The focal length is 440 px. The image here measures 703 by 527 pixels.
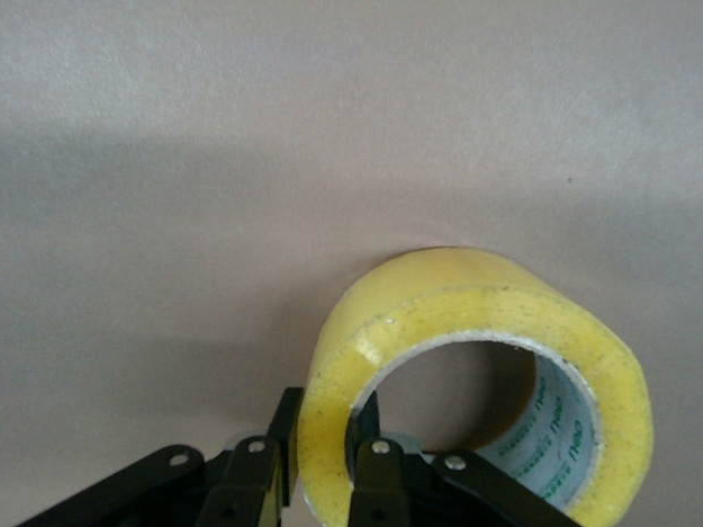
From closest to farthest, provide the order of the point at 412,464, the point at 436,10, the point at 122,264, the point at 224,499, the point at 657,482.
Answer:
the point at 224,499 < the point at 412,464 < the point at 436,10 < the point at 122,264 < the point at 657,482

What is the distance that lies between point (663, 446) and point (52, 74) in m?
0.286

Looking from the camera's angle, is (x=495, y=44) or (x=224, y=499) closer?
(x=224, y=499)

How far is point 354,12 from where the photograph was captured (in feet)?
0.486

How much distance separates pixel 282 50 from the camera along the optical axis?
15.1 cm

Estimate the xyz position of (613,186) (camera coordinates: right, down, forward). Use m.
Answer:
(0.099, -0.029, 0.162)

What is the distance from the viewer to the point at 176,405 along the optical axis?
18.2 cm

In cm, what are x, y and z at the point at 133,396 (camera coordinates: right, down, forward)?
(-9.1, 5.5, 18.1)

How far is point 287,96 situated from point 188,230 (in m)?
0.062

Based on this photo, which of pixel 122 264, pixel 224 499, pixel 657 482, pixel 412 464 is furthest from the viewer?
pixel 657 482

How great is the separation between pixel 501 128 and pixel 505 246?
0.043 meters

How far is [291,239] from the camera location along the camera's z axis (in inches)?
6.54

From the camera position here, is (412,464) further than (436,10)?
No

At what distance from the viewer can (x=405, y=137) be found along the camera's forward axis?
158mm

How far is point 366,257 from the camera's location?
0.551 feet

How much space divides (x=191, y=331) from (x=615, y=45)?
0.189 m

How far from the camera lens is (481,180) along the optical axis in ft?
0.529

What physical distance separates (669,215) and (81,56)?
0.731ft

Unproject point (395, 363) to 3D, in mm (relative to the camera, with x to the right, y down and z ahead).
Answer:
(12, 28, 123)

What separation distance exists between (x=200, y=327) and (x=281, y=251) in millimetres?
45

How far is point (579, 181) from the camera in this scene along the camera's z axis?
16.2 cm

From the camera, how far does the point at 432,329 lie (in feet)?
0.394

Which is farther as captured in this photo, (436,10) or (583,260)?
(583,260)
